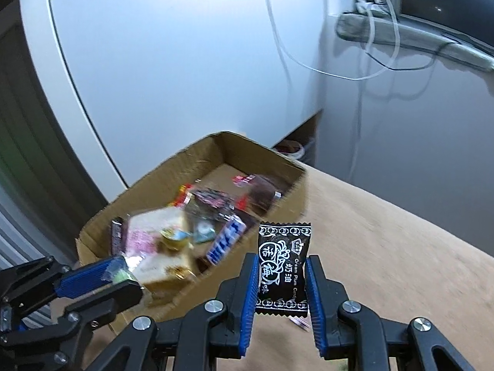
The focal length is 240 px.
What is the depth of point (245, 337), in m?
0.07
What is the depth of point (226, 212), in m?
0.27
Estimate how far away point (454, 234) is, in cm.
65.1
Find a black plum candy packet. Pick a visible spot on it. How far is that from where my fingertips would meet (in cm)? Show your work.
Where the fingertips would meet: pixel (281, 267), depth ≈ 12.9 cm
Black plum candy packet: pixel (282, 244), depth ≈ 12.0 cm
Ahead = object depth - fingertip depth = 12.0 - 12.9 = -0.9 cm
Right of the fingertips ≈ 0.0 cm
Down from the fingertips ≈ -1.5 cm
Distance = √(ahead² + right² + down²) = √((-0.9)² + 0.0² + (-1.5)²) = 1.7 cm
